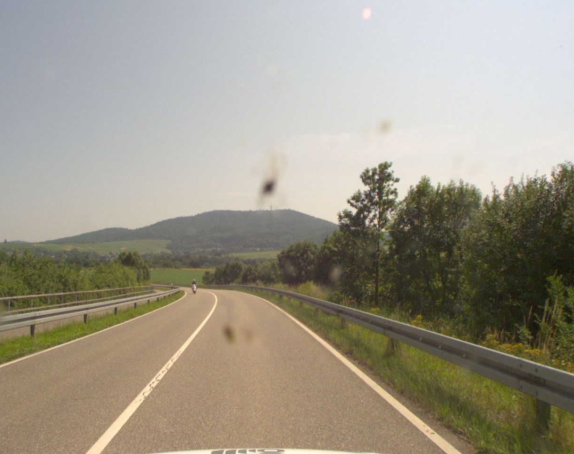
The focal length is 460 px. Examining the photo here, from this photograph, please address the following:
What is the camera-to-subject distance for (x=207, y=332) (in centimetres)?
1240

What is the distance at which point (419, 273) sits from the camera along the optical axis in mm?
17610

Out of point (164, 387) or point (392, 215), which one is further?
point (392, 215)

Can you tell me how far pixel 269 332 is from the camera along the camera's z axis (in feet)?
39.5

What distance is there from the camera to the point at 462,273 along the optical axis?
38.0ft

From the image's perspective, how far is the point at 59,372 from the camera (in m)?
6.94

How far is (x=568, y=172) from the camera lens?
10.6 meters

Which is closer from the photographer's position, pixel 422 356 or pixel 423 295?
pixel 422 356

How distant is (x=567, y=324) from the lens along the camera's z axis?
6.93 m

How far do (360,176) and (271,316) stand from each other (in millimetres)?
7364

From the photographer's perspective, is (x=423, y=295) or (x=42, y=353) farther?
(x=423, y=295)

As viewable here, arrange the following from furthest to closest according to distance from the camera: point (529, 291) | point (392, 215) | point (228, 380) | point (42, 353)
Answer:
point (392, 215)
point (529, 291)
point (42, 353)
point (228, 380)

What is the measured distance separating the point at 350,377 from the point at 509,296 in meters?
4.56

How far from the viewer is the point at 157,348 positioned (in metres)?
9.52

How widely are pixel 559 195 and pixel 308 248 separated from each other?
38.6 m

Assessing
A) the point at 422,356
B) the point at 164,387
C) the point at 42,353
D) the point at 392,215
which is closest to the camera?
the point at 164,387

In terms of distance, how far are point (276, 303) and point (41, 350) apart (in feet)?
55.6

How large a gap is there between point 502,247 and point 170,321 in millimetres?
11079

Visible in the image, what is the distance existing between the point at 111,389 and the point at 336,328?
6709 millimetres

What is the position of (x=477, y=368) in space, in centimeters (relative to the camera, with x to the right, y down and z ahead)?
(206, 154, 511)

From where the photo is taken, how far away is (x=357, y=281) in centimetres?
2101

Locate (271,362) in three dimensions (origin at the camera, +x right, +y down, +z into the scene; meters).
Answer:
(-0.28, 2.33, 7.74)

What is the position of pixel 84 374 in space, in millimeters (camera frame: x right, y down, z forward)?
(-3245, 2313, 6802)
